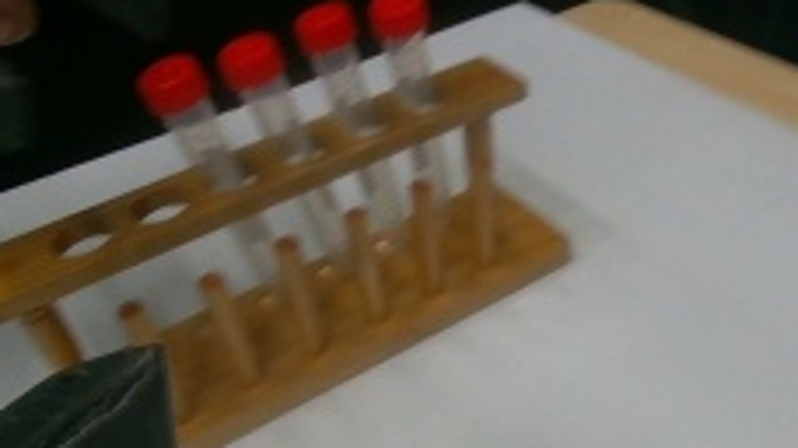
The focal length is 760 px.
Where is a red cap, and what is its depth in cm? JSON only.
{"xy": [173, 82], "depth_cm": 26.1}
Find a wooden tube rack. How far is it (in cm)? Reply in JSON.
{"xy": [274, 341], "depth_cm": 33.3}
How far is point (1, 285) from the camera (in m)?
0.261
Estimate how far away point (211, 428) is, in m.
0.303
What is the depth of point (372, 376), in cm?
33.6
